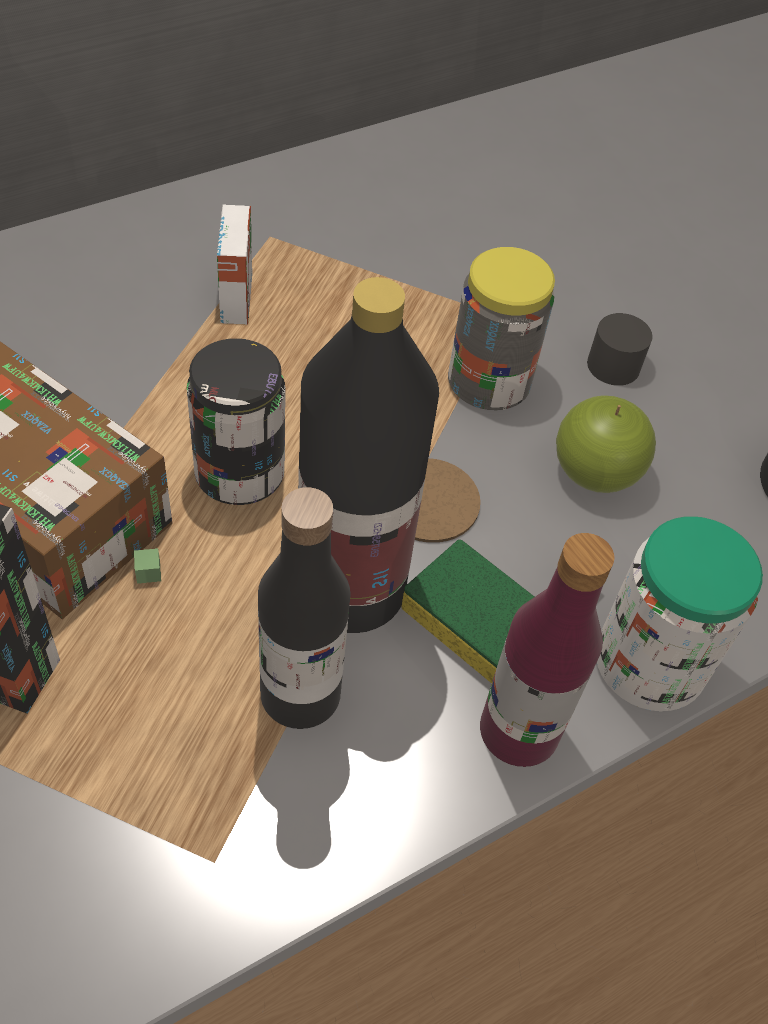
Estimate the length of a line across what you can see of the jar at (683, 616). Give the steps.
True size ≈ 8.4 cm
Edges: (624, 582), (731, 645)
Size in pixels = √((731 − 624)² + (645 − 582)²) = 124 px
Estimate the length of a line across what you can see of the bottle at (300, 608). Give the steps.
True size ≈ 5.7 cm
Edges: (258, 608), (348, 608)
Size in pixels = 348 − 258 = 90 px
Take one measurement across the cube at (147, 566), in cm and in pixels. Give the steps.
True size ≈ 2.4 cm
Edges: (146, 550), (148, 581)
Size in pixels = √((148 − 146)² + (581 − 550)²) = 31 px
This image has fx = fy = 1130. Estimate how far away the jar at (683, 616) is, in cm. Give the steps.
Depth = focal length × true size ÷ size in pixels = 1130 × 8.4 ÷ 124 = 76.5 cm
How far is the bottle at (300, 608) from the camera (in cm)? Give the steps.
Depth = focal length × true size ÷ size in pixels = 1130 × 5.7 ÷ 90 = 71.6 cm
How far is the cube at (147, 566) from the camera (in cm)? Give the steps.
Depth = focal length × true size ÷ size in pixels = 1130 × 2.4 ÷ 31 = 87.5 cm
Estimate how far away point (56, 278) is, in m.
1.085
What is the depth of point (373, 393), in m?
0.677
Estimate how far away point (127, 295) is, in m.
1.079
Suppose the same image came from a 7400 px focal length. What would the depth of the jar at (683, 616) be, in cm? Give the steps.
Depth = focal length × true size ÷ size in pixels = 7400 × 8.4 ÷ 124 = 501.3 cm
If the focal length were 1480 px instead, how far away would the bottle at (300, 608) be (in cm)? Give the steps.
Depth = focal length × true size ÷ size in pixels = 1480 × 5.7 ÷ 90 = 93.7 cm
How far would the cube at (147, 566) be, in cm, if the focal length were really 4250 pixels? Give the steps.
Depth = focal length × true size ÷ size in pixels = 4250 × 2.4 ÷ 31 = 329.0 cm
